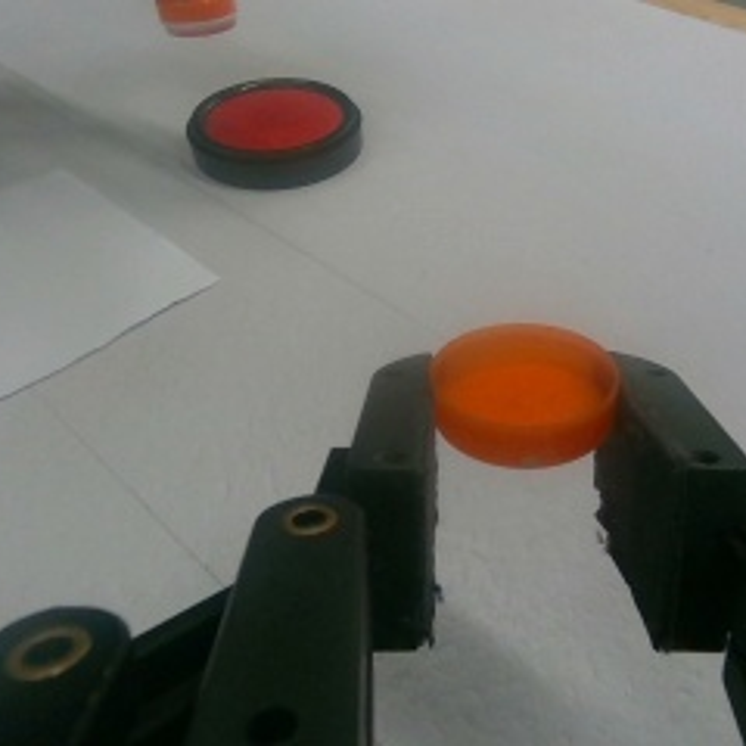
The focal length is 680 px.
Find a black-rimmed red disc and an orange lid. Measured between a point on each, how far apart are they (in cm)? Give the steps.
Black-rimmed red disc: pixel (275, 128), depth ≈ 26.5 cm
Orange lid: pixel (548, 362), depth ≈ 9.9 cm
Offset in the image plane ≈ 12.7 cm
Depth offset = 26.5 - 9.9 = 16.6 cm
Total distance = √(offset in the image plane² + depth offset²) = √(12.7² + 16.6²) = 20.9 cm
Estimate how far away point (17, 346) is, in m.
0.20
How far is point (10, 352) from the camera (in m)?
0.20
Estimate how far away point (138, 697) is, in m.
0.06
